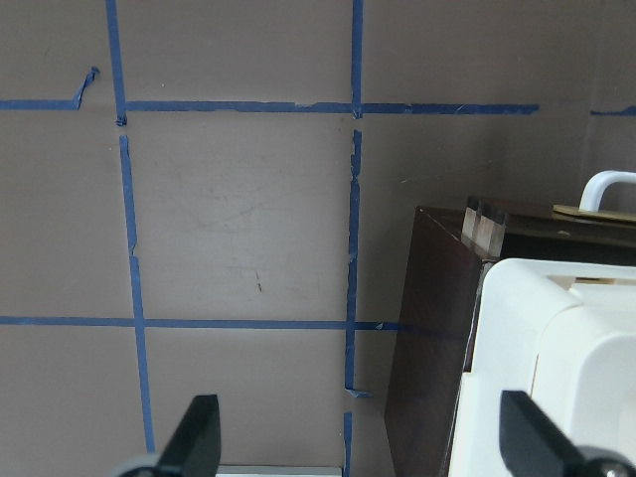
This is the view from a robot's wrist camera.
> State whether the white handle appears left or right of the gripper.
right
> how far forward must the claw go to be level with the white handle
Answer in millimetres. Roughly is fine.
roughly 211 mm
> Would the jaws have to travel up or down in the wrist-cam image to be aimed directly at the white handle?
up
